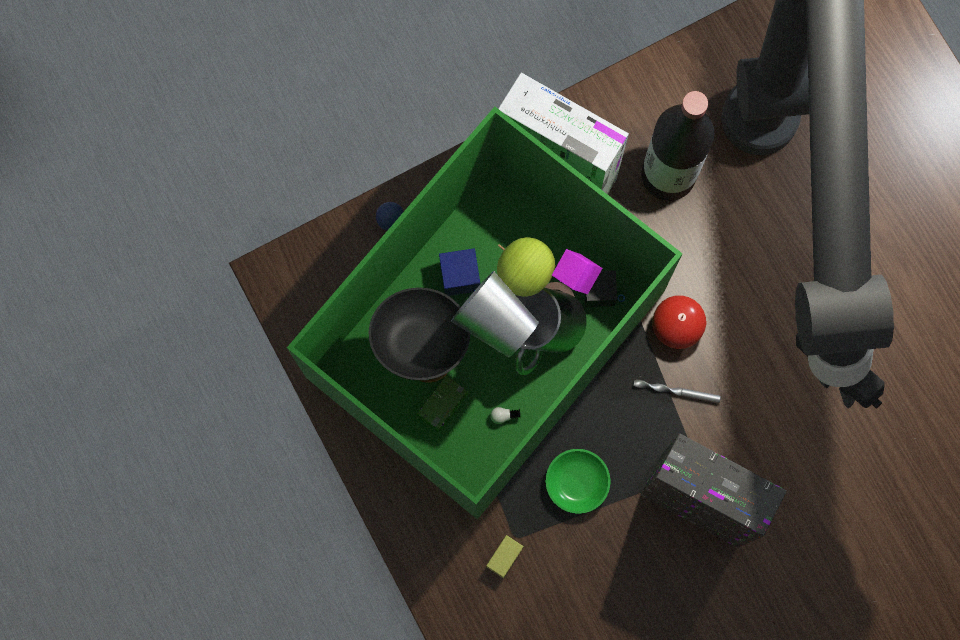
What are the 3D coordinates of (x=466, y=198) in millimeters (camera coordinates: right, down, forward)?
(-19, -167, 2289)

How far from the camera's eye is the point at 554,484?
7.230 feet

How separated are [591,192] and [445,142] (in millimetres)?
988

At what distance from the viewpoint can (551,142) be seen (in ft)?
6.895

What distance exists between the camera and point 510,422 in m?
2.227

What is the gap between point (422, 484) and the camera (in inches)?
87.16

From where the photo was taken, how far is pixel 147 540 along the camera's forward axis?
2.894 metres

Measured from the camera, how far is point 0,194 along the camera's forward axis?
3.020 metres

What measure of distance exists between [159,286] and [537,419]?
40.07 inches

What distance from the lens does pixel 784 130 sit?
89.51 inches

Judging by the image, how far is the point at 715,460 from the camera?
2003 millimetres

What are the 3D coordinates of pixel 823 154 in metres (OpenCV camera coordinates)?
(0.367, -0.177, 1.776)

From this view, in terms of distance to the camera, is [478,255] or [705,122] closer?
[705,122]

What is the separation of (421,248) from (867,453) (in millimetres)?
660

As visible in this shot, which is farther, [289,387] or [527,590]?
[289,387]

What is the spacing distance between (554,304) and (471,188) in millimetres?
203

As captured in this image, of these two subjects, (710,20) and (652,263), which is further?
(710,20)

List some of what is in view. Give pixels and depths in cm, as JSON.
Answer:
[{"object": "mug", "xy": [548, 322], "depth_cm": 222.8}, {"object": "bulb", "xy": [503, 415], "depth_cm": 220.8}]
